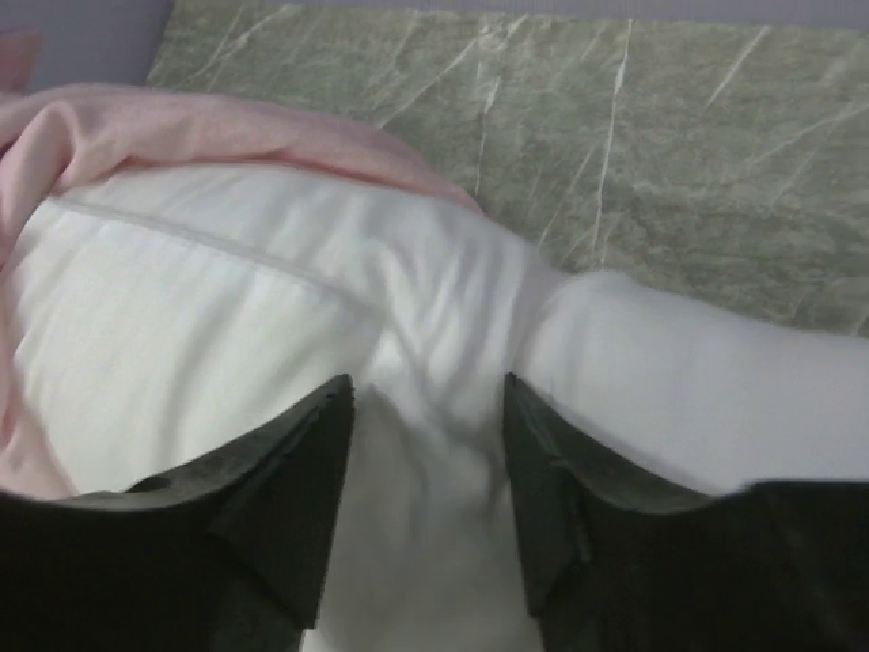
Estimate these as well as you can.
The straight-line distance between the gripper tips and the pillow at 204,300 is 0.083 m.
